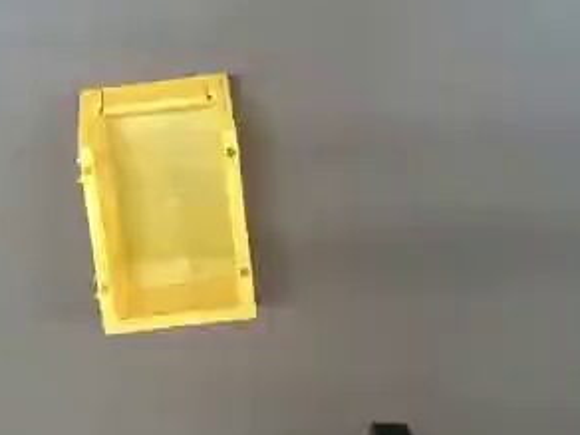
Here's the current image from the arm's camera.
<question>Please work out how wide the yellow box at (167,205) is.
A) 77 millimeters
B) 117 millimeters</question>
<answer>B</answer>
<question>What's your best estimate of how long the yellow box at (167,205) is?
A) 545 millimeters
B) 186 millimeters
C) 932 millimeters
D) 318 millimeters</question>
<answer>B</answer>
<question>Give the depth of the yellow box at (167,205) relative to the camera.
A) 632 millimeters
B) 1014 millimeters</question>
<answer>A</answer>
